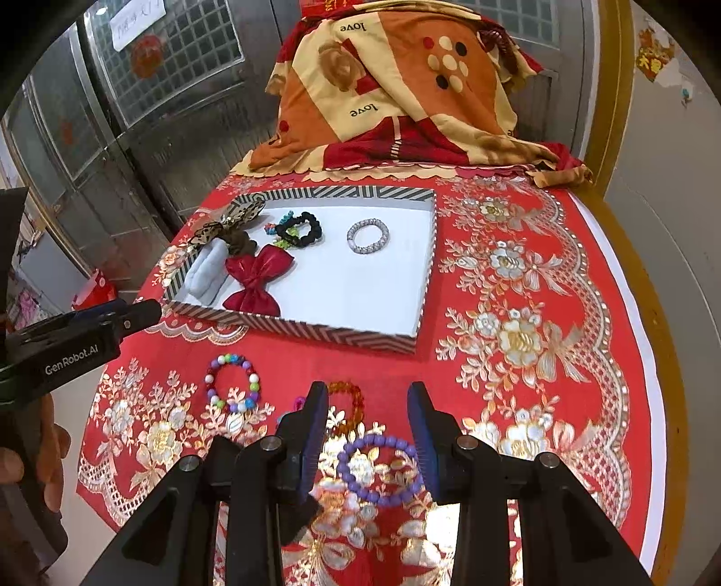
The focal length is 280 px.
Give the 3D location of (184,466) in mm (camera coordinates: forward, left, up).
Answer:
(62, 54, -44)

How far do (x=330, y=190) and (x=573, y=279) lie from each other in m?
0.357

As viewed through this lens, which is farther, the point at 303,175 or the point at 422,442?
the point at 303,175

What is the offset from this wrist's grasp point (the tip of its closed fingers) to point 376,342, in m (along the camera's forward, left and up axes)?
(0.114, -0.011, 0.017)

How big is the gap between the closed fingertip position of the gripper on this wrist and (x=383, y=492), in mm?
120

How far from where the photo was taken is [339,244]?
1.141 ft

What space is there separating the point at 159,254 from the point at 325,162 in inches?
50.22

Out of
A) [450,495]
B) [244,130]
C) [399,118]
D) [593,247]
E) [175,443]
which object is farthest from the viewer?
[244,130]

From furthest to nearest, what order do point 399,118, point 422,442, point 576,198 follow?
point 399,118, point 576,198, point 422,442

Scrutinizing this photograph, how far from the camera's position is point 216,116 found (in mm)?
625

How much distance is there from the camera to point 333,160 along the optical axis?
46.8cm

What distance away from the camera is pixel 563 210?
347mm

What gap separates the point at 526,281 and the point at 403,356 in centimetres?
17.3

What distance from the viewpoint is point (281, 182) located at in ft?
1.592

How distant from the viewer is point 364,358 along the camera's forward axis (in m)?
0.260

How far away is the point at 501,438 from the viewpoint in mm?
200

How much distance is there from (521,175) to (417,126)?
0.733 ft

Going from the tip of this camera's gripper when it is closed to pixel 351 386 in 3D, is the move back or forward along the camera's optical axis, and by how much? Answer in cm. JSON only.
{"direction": "forward", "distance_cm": 11.3}

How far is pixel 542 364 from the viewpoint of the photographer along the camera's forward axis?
0.746 feet

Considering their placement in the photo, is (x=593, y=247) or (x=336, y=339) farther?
(x=593, y=247)

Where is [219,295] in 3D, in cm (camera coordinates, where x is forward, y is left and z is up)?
(33.2, 19.1, 3.3)

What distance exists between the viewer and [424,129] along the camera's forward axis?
0.443 meters

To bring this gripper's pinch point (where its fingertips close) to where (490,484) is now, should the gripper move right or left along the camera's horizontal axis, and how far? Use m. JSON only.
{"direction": "right", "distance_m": 0.033}

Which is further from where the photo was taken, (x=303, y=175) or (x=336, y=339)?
(x=303, y=175)

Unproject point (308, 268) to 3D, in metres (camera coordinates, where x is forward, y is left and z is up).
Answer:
(0.332, 0.068, 0.063)

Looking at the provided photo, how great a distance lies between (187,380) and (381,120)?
57.2 centimetres

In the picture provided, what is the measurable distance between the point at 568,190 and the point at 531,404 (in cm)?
42.6
